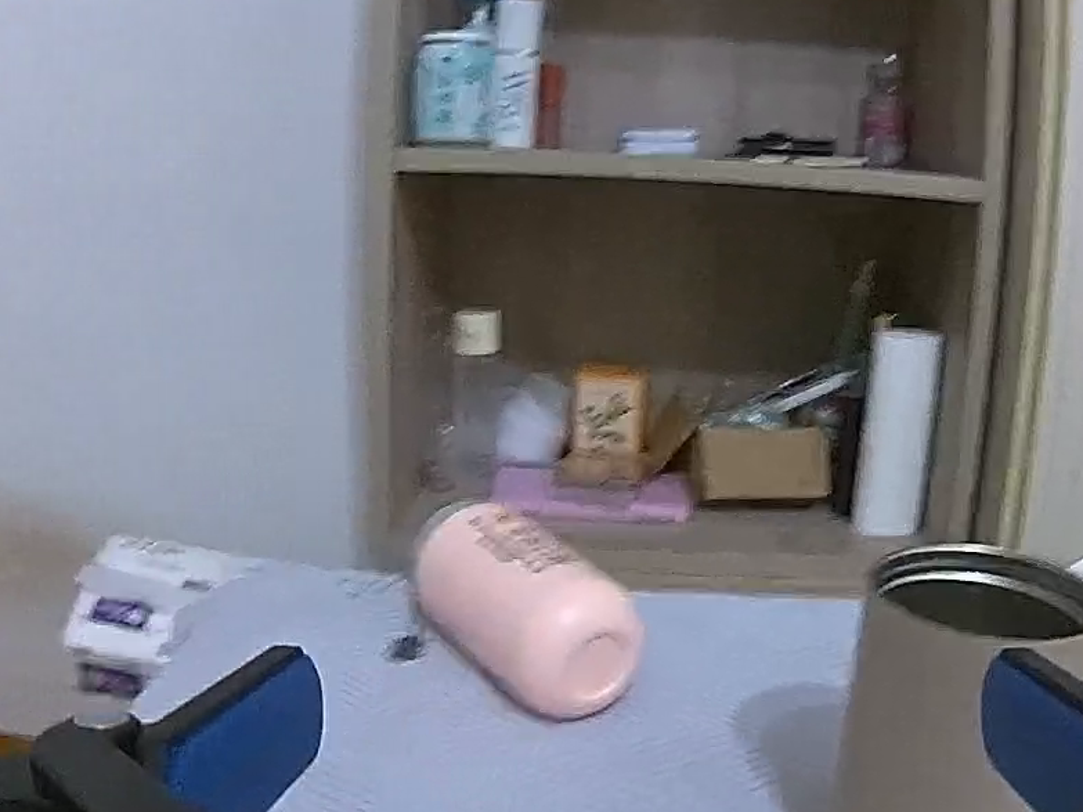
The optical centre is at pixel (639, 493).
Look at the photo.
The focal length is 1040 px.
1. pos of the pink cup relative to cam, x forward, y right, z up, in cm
(39.4, -4.8, -7.1)
